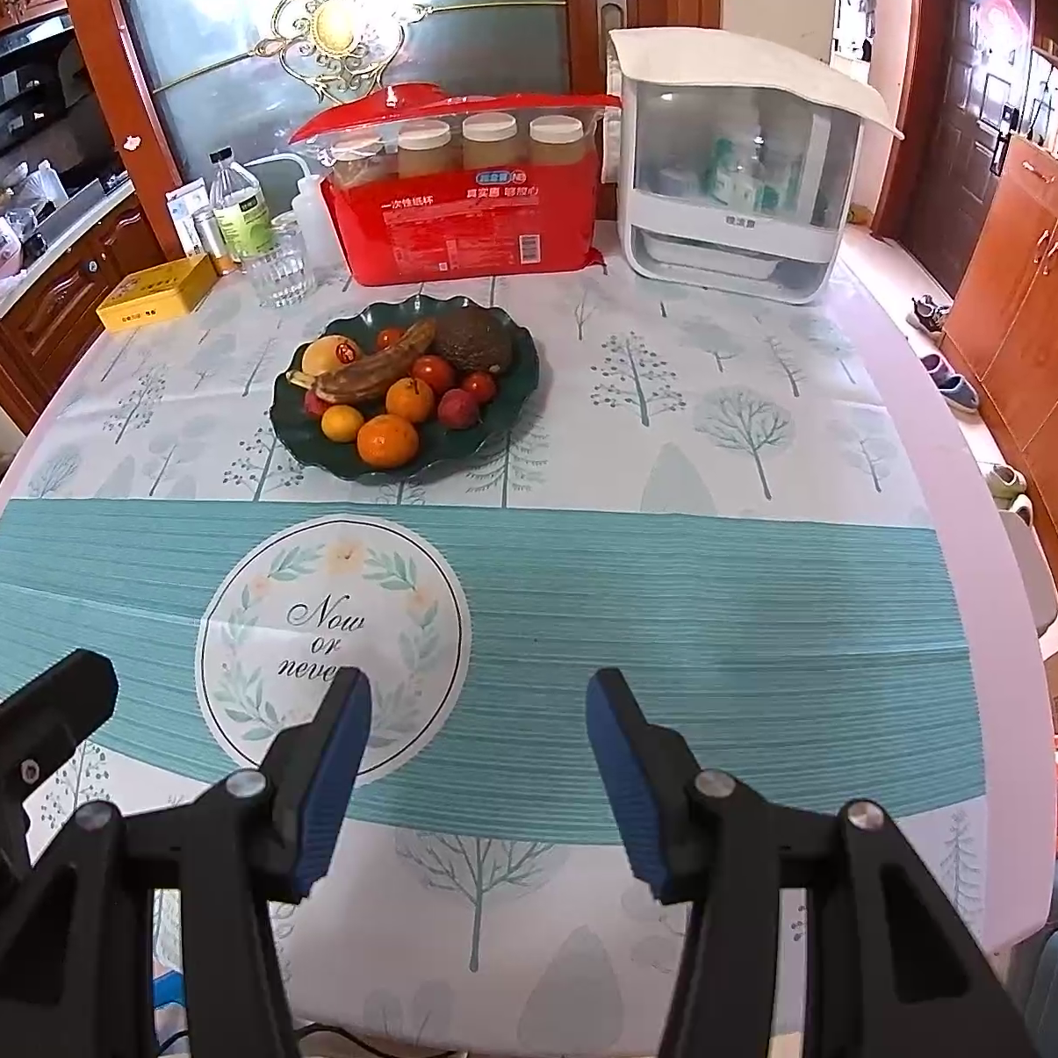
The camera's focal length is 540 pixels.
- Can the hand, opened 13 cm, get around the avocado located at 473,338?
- Yes.
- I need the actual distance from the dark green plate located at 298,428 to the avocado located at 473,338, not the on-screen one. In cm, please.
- 16.9 cm.
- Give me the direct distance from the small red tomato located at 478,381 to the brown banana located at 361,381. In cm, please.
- 9.7 cm.
